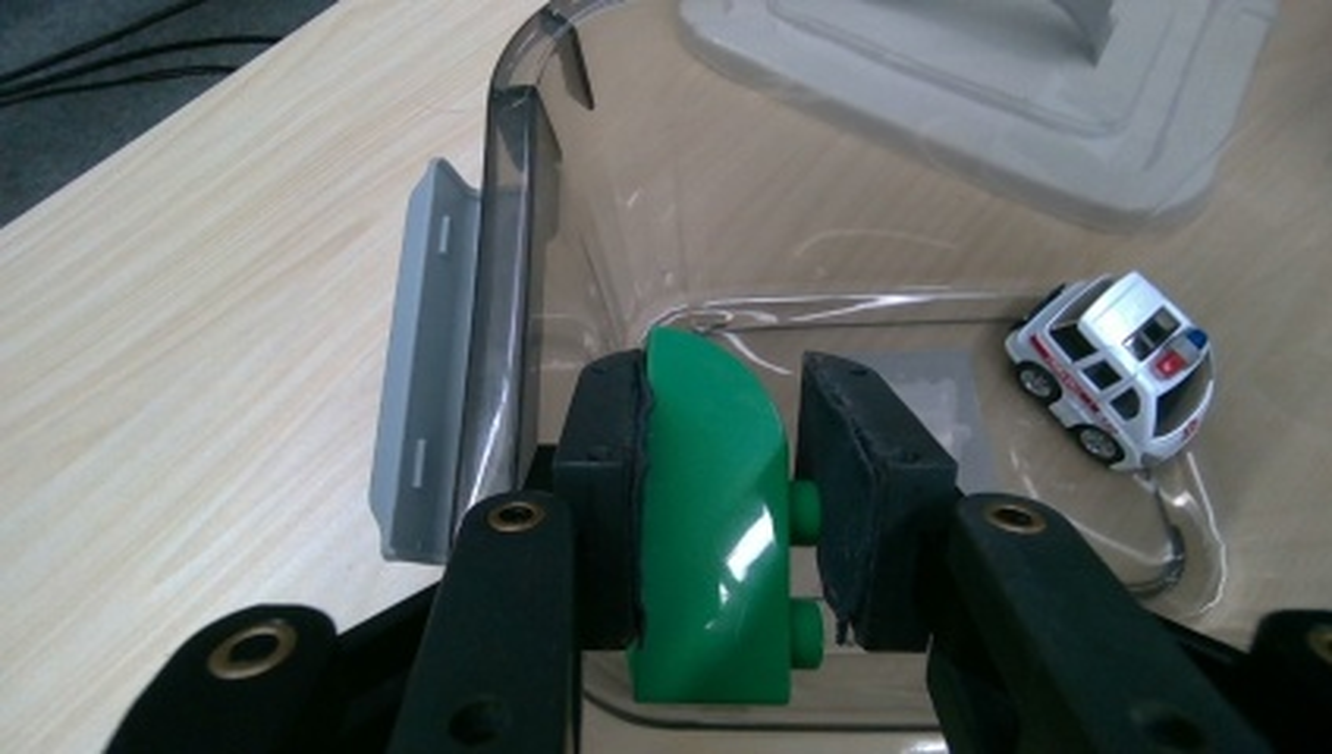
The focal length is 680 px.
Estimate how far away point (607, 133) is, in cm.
17.9
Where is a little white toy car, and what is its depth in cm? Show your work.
Pixel: (1107, 347)
Edge pixels: (1049, 296), (1189, 436)
Span in the image = sqrt((1189 - 1049)^2 + (436 - 296)^2) = 198 px
Real span: about 6.2 cm
Distance from the camera = focal length * real span / span in the image = 680 * 6.2 / 198 = 21.3 cm
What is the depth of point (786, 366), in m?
0.255
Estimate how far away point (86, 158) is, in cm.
110.0
